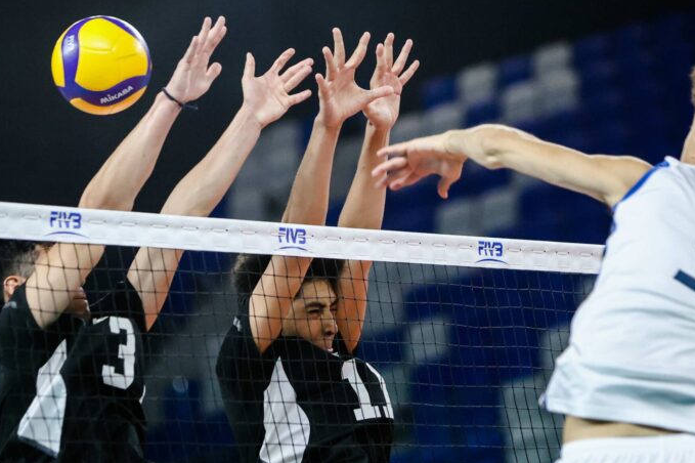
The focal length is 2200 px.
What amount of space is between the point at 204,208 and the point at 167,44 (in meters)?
5.46

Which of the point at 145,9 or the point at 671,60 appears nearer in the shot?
the point at 145,9

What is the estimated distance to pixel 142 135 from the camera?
29.1 feet

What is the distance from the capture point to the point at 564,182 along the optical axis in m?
5.88

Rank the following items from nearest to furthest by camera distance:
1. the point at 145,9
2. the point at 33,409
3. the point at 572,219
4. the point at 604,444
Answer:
the point at 604,444 < the point at 33,409 < the point at 145,9 < the point at 572,219

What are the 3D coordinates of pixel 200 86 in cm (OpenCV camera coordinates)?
(-66, -65, 987)

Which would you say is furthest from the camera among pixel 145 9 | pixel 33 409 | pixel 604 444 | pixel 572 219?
pixel 572 219

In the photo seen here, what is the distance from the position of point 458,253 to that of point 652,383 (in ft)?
11.7

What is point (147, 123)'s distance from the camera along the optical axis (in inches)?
356

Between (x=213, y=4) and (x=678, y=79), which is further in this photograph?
(x=678, y=79)

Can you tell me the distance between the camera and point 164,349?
15.0 metres

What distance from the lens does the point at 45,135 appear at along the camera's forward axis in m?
13.5

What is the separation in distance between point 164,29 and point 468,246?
5.79m

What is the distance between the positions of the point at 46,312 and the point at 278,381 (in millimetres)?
1053

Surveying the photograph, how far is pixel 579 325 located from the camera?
18.5 ft

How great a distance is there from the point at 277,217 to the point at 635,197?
32.2 feet

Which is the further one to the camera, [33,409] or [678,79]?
[678,79]

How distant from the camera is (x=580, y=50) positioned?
17.1 m

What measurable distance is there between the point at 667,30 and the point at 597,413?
1258 cm

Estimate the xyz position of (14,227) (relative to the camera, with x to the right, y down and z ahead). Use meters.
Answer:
(-1.13, -0.01, 7.47)

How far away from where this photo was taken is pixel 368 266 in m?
9.15

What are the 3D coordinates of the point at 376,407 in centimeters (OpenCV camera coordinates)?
(11, 68, 856)

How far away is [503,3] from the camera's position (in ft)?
54.8
